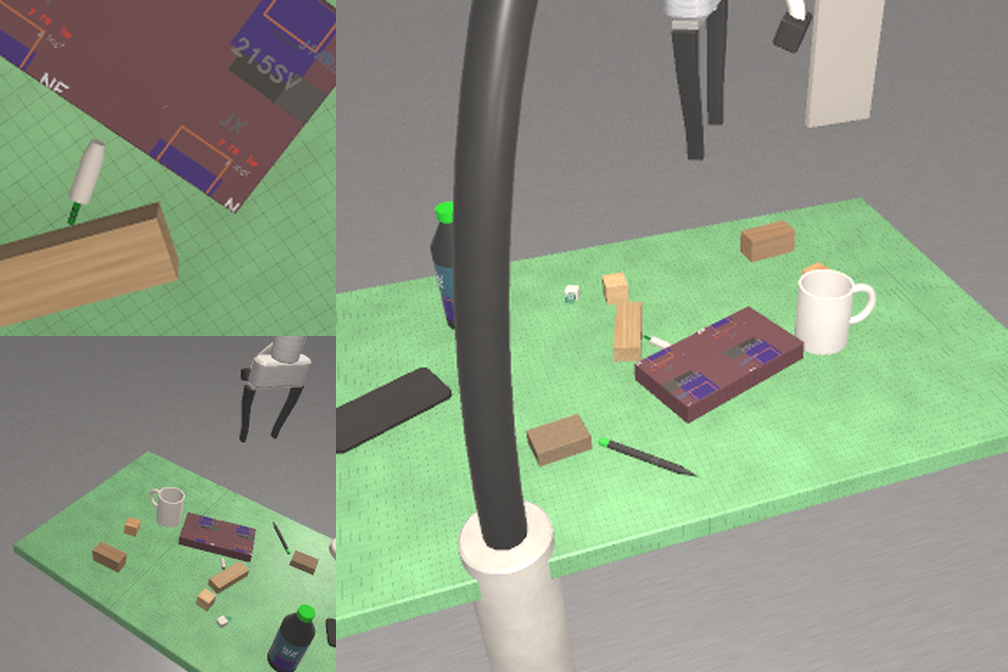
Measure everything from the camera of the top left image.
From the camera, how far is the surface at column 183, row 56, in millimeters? 387 mm
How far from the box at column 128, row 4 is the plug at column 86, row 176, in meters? 0.088 m
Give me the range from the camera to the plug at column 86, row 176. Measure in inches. 16.7 in
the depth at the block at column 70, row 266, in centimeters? 42.8 cm
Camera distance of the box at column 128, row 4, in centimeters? 38.1 cm
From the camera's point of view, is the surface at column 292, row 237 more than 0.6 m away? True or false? false
